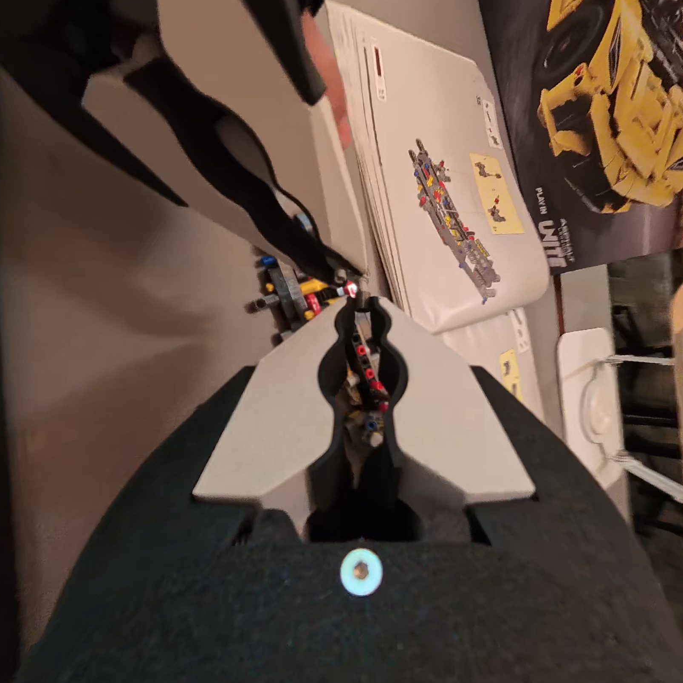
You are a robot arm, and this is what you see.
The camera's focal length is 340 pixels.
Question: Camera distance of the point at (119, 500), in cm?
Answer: 6.7 cm

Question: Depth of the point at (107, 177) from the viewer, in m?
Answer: 0.182 m

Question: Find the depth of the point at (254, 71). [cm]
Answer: 9.1 cm

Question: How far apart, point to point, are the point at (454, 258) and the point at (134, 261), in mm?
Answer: 240 mm

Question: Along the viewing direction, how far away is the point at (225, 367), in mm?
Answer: 206 mm

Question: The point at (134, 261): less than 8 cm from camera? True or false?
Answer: False

